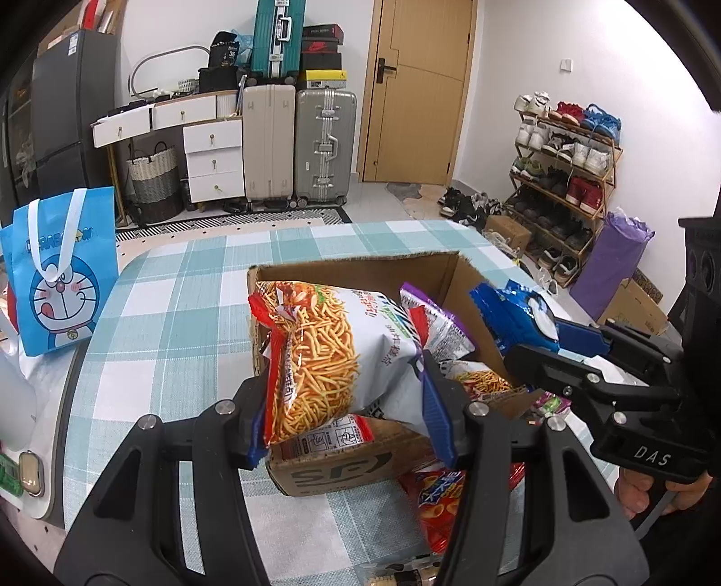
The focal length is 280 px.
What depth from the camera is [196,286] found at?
0.34 metres

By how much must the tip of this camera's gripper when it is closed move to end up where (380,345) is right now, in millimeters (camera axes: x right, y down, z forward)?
(10, -12, -35)

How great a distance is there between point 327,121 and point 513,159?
4.574 ft

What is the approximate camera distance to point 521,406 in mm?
148

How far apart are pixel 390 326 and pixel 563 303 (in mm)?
1505

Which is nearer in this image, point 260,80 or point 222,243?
point 222,243

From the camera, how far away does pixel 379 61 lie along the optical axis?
1604mm

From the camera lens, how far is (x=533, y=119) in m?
1.22

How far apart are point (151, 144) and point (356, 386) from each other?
224.2 cm

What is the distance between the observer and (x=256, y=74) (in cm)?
115.4

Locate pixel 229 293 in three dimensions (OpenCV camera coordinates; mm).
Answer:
(-159, 15, 334)

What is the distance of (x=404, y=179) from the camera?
2311mm

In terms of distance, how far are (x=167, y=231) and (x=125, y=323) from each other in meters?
1.38

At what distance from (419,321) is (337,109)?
61.71 inches

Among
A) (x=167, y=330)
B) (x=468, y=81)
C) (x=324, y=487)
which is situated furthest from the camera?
(x=468, y=81)

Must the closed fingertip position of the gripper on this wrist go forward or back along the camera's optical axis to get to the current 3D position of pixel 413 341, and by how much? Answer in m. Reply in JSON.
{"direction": "back", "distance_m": 0.026}

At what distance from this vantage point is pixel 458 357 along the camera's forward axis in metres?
0.21

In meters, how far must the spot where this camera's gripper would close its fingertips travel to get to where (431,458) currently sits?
0.10

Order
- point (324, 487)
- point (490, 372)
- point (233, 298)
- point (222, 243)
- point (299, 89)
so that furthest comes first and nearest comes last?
1. point (299, 89)
2. point (222, 243)
3. point (233, 298)
4. point (490, 372)
5. point (324, 487)

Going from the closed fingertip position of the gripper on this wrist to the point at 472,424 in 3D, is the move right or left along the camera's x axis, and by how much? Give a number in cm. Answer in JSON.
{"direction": "right", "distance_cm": 3.6}

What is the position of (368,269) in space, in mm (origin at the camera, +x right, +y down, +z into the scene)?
(14, -11, 237)

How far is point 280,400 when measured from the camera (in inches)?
3.16

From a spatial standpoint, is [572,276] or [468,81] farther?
[468,81]

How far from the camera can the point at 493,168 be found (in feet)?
6.33

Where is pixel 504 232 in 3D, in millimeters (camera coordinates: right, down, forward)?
(857, -275, 1373)

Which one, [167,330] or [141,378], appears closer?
[141,378]

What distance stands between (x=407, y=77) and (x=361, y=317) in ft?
7.69
